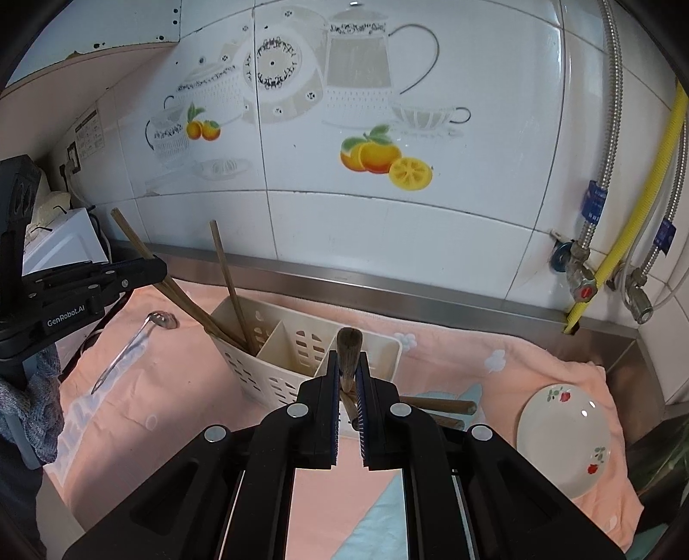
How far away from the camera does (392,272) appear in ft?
1.12

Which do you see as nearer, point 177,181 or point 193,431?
point 193,431

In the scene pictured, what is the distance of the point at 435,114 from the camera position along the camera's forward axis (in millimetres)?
203

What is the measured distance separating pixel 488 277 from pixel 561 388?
22.1 cm

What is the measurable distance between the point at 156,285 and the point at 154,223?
1.093 ft

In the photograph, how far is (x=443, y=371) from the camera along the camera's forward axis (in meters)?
0.36

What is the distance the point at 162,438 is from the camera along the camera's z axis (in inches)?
10.49

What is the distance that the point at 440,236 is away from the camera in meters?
0.29

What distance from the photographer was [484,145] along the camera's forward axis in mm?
206

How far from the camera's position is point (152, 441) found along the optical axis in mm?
259

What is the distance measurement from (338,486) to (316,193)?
34.7 cm

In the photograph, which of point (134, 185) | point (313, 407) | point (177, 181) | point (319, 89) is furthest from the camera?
point (134, 185)

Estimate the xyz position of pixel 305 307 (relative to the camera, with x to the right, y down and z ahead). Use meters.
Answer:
(-0.056, 0.021, 0.379)

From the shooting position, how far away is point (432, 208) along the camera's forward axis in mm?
270

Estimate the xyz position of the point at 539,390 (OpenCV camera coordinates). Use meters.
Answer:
(0.284, 0.142, 0.287)

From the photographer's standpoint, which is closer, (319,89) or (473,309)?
(319,89)

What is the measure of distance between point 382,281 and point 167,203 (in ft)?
1.25

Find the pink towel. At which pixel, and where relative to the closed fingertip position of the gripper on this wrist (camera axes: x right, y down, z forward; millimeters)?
(181,387), offset (-251, 109, 203)
